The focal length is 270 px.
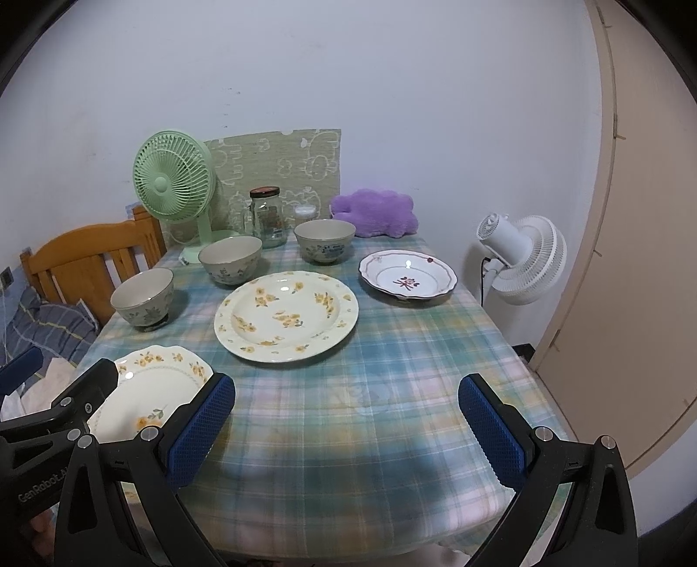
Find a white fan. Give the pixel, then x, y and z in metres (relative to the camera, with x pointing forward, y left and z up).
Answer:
(522,257), at (0.622, -0.489, 0.114)

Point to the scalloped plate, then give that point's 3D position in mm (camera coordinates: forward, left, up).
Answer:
[151, 393], at (254, 242, -118)

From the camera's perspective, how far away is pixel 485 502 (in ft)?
0.557

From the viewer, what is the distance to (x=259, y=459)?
21.6 cm

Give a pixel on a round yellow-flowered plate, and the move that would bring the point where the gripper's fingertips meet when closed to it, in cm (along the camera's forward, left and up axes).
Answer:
(286, 315), offset (26.7, 9.1, 1.0)

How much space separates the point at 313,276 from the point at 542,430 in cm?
40.4

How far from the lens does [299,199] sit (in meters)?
0.690

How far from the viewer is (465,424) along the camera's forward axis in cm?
24.8

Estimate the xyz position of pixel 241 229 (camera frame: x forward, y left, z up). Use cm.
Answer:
(71.3, 30.0, 19.7)

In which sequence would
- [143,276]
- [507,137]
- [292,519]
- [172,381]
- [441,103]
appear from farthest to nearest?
[507,137], [441,103], [143,276], [172,381], [292,519]

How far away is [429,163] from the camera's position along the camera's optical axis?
66.3 cm

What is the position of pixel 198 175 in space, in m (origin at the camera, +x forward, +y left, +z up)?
(0.429, 0.289, 0.240)

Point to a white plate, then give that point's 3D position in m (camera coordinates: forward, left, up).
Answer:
(407,273), at (0.503, -0.116, 0.047)

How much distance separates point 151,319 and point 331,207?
50.5 cm

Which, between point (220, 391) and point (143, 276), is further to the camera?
point (143, 276)

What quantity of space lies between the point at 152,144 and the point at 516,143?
0.987 meters

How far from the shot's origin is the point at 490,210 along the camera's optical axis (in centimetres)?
75.6

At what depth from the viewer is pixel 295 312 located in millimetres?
402

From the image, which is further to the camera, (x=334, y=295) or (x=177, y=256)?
(x=177, y=256)

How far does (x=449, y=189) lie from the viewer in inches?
27.99

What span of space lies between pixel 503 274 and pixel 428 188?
333 millimetres
